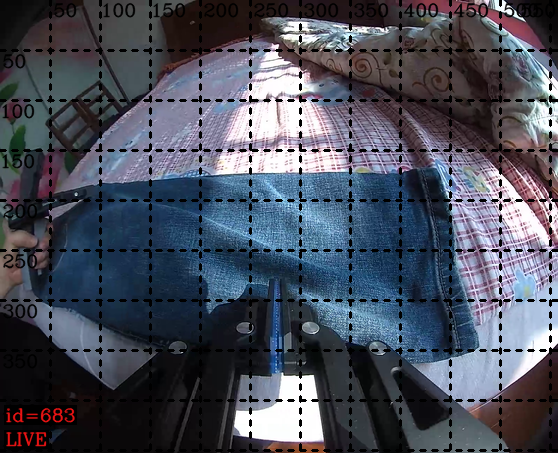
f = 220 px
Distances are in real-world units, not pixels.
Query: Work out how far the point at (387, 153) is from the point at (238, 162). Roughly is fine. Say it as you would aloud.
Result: One hundred sixty-six millimetres
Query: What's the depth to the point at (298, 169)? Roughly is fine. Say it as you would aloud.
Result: Two hundred three millimetres
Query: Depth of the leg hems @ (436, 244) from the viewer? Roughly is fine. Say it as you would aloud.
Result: One hundred twenty-two millimetres
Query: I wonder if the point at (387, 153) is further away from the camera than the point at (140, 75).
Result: No
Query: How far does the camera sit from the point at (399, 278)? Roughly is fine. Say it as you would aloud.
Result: One hundred twenty-six millimetres
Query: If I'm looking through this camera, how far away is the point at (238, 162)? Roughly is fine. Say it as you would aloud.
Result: Two hundred thirty-nine millimetres
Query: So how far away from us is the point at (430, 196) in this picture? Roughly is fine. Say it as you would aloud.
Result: One hundred thirty-three millimetres
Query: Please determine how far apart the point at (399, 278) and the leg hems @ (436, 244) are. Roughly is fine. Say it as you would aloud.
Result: Thirty-seven millimetres
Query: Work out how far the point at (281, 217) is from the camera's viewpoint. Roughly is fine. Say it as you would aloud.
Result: One hundred seventy-one millimetres
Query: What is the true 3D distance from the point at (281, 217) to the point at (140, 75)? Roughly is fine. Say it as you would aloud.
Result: Two thousand four hundred fifty-two millimetres
